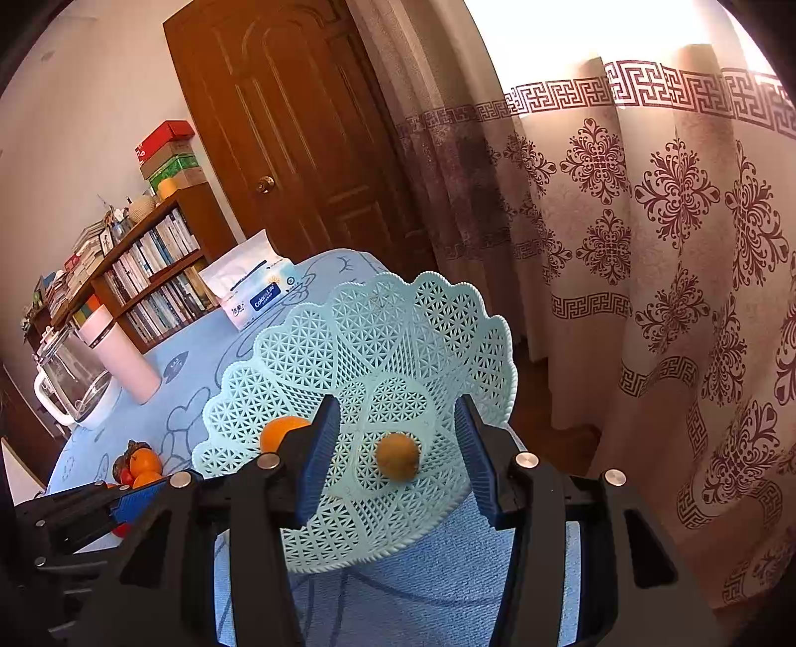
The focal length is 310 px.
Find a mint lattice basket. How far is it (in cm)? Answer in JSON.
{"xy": [396, 349], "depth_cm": 24.1}
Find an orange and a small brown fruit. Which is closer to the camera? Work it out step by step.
Orange: at (272, 434), depth: about 17.7 cm
Small brown fruit: at (396, 450), depth: about 15.1 cm
Comparison: 15.1 < 17.7
Answer: small brown fruit
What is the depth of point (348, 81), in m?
0.902
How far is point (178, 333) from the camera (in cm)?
50.3
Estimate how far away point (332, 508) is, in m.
0.157
